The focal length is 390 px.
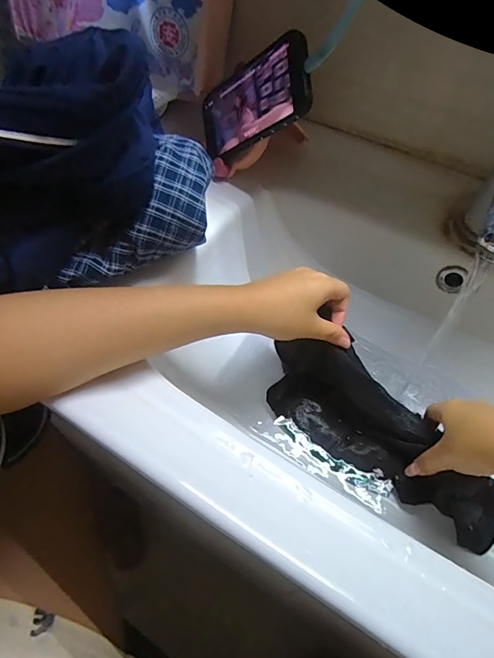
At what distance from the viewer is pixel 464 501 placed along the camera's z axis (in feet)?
1.25

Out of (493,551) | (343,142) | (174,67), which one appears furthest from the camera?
(343,142)

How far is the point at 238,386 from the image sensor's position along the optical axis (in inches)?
17.71

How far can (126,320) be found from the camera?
10.81 inches

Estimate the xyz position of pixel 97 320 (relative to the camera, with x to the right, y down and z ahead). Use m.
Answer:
(-0.102, -0.006, 0.267)

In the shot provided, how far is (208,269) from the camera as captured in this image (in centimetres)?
44.2

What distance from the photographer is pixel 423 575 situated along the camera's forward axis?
248 mm

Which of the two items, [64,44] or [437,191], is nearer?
[64,44]

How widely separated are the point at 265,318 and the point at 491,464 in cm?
20.0

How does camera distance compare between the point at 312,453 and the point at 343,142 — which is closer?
the point at 312,453

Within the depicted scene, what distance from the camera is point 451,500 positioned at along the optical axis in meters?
0.38

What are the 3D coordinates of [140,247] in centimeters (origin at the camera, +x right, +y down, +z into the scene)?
(-9.0, -6.8, 32.9)

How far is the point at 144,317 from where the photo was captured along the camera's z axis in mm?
282

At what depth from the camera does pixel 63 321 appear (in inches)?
10.15

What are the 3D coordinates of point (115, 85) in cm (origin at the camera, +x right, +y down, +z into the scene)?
(-8.6, -15.9, 25.7)

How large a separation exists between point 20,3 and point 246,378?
466mm

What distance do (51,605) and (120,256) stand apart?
41.8 centimetres

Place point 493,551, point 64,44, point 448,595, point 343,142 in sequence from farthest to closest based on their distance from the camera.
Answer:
point 343,142 > point 493,551 > point 64,44 > point 448,595

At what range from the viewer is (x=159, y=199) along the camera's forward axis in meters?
0.32

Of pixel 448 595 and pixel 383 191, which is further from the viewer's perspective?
pixel 383 191

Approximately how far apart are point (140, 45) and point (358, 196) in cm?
29.0

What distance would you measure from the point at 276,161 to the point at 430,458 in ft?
1.17

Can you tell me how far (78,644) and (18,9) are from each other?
0.68 m
